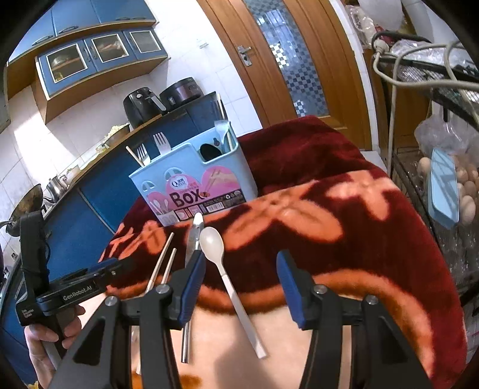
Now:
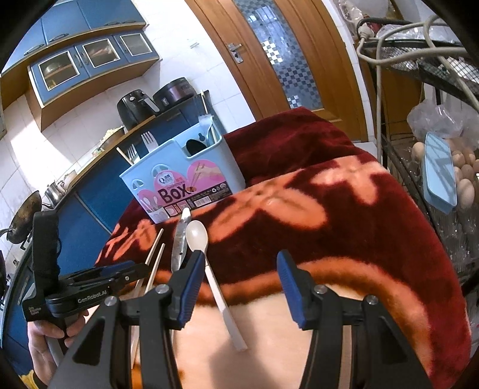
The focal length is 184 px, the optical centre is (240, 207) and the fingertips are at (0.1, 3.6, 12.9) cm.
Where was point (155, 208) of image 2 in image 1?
[165, 211]
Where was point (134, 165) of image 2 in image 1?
[145, 167]
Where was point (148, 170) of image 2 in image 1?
[161, 172]
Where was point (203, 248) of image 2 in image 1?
[219, 256]
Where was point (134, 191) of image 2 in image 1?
[144, 192]
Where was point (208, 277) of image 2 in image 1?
[226, 285]
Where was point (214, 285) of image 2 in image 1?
[233, 293]
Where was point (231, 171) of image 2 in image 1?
[246, 179]
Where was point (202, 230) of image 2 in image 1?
[217, 238]
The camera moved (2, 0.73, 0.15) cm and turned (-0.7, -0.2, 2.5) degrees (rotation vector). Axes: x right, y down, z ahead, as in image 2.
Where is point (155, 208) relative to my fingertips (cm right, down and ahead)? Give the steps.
Match in image 1: (165, 211)
Lens distortion: too large to triangulate
Depth by eye ~ 29.5 cm
Right of the camera ~ -14.7 cm
Down from the camera ~ 0.1 cm
Offset = (right, down, depth) - fingertips = (-14.7, 0.1, 29.5) - (0.1, 3.6, 12.9) = (-14.8, -3.5, 16.6) cm
Would the fingertips close on that exact spot? no
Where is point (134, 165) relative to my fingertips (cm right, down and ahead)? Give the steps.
Match in image 1: (145, 167)
Lens distortion: too large to triangulate
Depth by eye ~ 24.8 cm
Right of the camera ~ -16.5 cm
Down from the camera ~ -6.6 cm
Offset = (right, down, depth) - fingertips = (-16.5, -6.6, 24.8) - (0.1, 3.6, 12.9) = (-16.6, -10.2, 11.9) cm
Would the fingertips close on that exact spot? no
